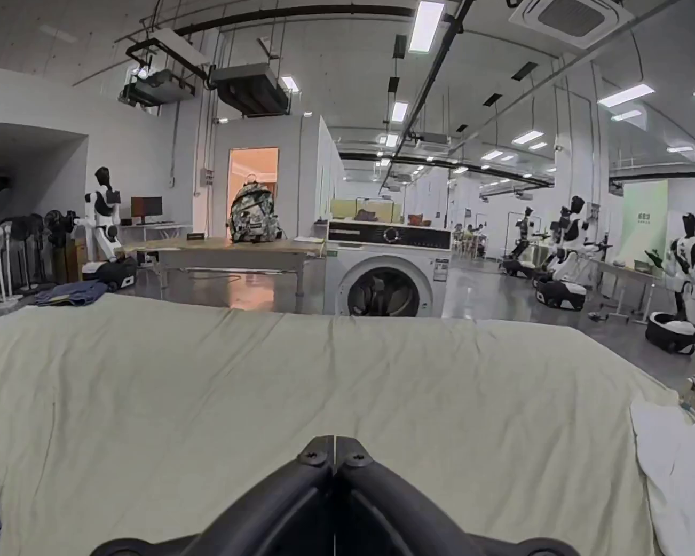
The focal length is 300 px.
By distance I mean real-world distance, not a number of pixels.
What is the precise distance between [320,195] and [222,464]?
6775mm

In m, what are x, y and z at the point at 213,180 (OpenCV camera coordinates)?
(-2.955, -2.240, 6.158)

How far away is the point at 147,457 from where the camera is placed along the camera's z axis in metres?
0.280

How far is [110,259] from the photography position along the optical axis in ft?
9.781

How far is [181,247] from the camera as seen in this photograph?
1.194 metres

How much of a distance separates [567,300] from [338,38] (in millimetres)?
6889

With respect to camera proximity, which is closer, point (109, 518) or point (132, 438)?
point (109, 518)

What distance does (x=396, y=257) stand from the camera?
1.393 metres

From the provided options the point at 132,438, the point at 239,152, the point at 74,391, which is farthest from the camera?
the point at 239,152

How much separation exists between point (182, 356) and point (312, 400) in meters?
0.306

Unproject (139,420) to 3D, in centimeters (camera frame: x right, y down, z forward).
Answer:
(-30.6, 20.3, 34.2)

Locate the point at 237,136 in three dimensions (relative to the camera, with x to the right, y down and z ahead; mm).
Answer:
(-2386, -3188, 6018)

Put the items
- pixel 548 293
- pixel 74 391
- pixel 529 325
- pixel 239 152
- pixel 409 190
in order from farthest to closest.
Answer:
pixel 409 190 > pixel 239 152 > pixel 548 293 > pixel 529 325 > pixel 74 391

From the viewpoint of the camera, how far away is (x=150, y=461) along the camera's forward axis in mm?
276

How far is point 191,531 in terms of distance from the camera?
0.652 ft

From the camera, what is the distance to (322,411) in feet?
1.404

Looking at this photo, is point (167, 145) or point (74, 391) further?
point (167, 145)

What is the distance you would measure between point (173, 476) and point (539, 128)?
9130 mm

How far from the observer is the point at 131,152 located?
4.449 metres

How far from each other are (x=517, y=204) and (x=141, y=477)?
8265 mm

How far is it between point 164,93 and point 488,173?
7.555 meters

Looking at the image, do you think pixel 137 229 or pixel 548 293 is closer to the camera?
pixel 548 293

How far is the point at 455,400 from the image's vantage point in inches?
18.34
